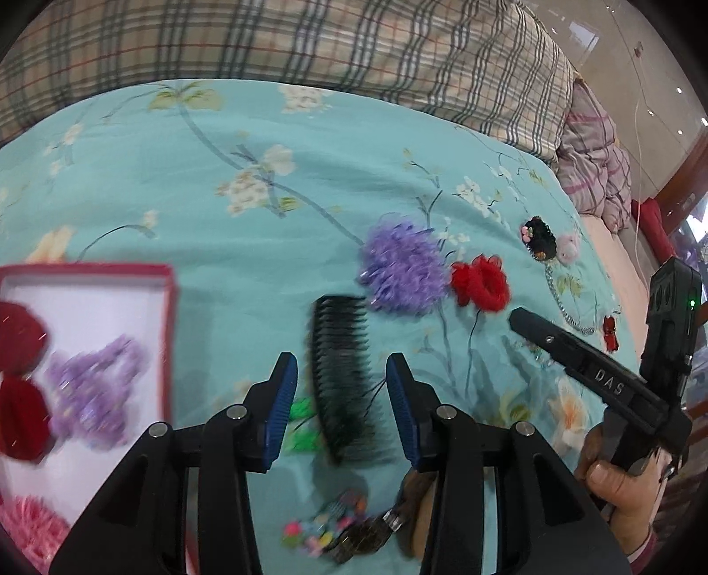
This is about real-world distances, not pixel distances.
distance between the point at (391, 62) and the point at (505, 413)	0.437 m
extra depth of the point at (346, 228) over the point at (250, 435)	0.164 m
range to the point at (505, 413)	0.193 m
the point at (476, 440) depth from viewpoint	0.063 m
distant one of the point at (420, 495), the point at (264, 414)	the point at (420, 495)
